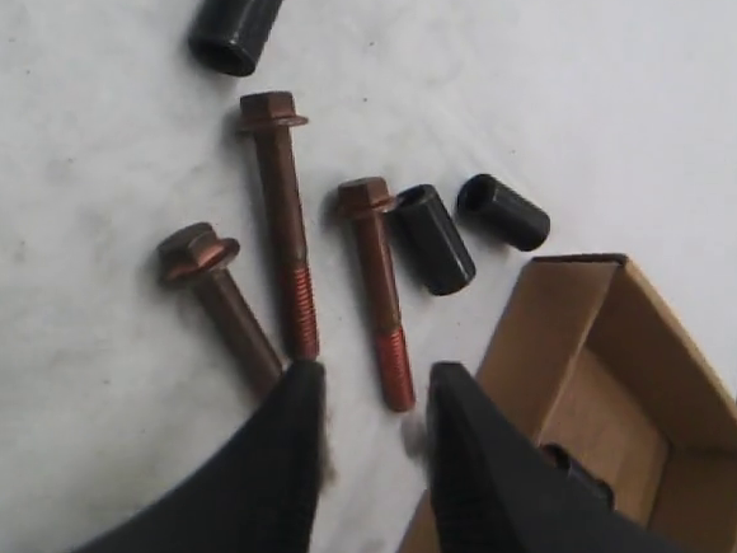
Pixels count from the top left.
Please determine how far apart the surface at 572,502 and the surface at 606,338 are. (in cm) Format: JSON
=> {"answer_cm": 19.2}
At what distance from the camera does the surface at 576,197 appear in cm? Format: JSON
=> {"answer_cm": 25.3}
Can you tell how far the surface at 134,285 is from the camera in cm? Format: JSON
=> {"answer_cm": 14.3}
What is the distance between the surface at 576,197 and the surface at 413,132, measured point to point in cm? Format: JSON
=> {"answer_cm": 9.2}
Which is the more distant of the surface at 572,502 and the surface at 116,38? Format: JSON
=> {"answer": "surface at 116,38"}
Tell me how far into the scene the surface at 606,338 sits, measured from the camera. (in cm) Format: JSON
=> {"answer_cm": 25.2}
